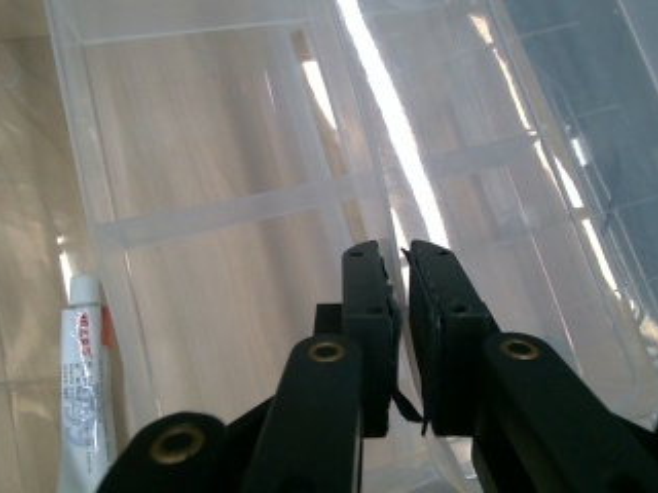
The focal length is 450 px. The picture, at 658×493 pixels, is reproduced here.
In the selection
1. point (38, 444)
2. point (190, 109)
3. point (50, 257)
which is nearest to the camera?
point (38, 444)

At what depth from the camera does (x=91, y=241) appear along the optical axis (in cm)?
27.4

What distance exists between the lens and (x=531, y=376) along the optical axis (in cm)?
6.5

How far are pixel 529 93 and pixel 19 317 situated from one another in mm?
371

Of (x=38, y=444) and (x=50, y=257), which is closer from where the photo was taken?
(x=38, y=444)

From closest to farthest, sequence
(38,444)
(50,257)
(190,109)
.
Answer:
(38,444) < (50,257) < (190,109)

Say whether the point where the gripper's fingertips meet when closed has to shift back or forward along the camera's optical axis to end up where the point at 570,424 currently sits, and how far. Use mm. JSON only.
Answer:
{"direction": "back", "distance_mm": 56}

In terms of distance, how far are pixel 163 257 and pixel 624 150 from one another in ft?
1.13

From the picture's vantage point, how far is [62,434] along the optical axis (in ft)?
0.82

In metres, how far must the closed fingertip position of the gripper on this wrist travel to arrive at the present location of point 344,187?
0.20

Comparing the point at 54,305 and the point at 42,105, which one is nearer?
the point at 54,305

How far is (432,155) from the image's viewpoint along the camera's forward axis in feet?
1.05

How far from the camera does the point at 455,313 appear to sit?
0.262 feet

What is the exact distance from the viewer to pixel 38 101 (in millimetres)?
289

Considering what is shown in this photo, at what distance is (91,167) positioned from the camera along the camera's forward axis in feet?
0.93

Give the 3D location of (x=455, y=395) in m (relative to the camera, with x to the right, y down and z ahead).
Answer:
(0.023, 0.027, 0.081)

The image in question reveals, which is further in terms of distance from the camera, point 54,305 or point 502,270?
point 502,270

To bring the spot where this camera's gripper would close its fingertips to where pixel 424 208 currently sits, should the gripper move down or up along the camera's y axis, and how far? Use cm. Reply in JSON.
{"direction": "up", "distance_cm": 3.3}

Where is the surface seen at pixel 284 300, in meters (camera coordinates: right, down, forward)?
(-0.027, 0.034, 0.280)

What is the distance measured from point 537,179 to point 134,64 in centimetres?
29.4

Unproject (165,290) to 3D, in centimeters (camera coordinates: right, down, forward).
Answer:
(-9.6, 2.6, 27.1)

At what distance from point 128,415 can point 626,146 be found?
392 millimetres

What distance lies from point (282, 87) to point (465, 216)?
15.8 cm

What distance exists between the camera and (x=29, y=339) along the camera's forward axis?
0.848ft

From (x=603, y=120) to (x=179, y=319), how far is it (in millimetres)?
339

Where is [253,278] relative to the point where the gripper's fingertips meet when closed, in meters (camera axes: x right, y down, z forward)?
(-0.062, 0.013, 0.169)

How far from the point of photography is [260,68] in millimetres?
316
